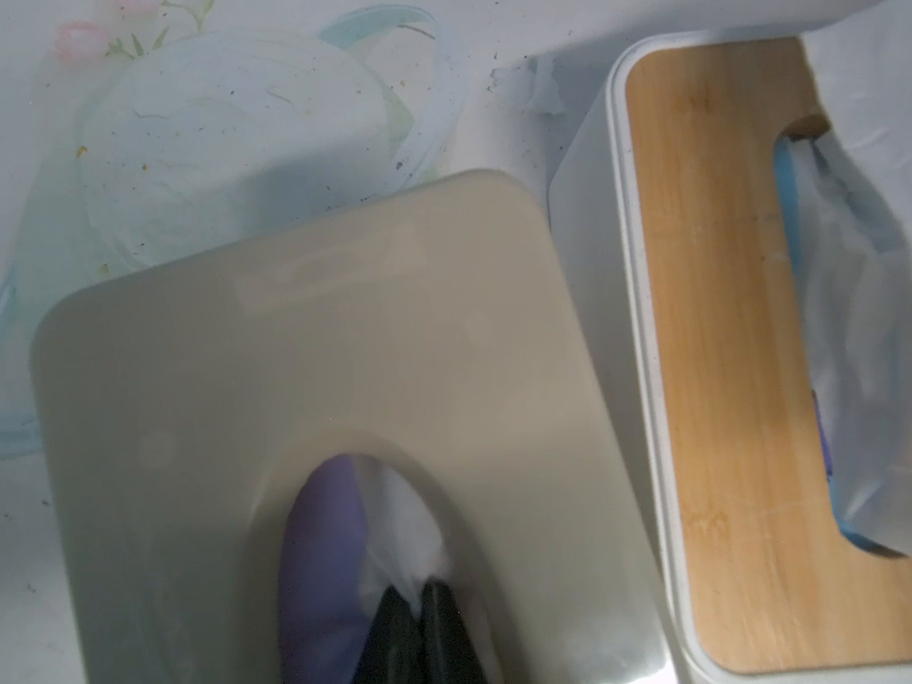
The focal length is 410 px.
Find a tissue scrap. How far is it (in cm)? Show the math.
Pixel: (525, 85)
Opposite edges: (499, 96), (556, 83)
Span in the image = √((556 − 499)² + (96 − 83)²) = 58 px
Real span ≈ 2.7 cm
Depth = focal length × real span ÷ span in the image = 410 × 2.7 ÷ 58 = 19.1 cm
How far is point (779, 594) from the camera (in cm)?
10.7
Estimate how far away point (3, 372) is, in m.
0.18
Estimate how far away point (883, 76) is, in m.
0.09
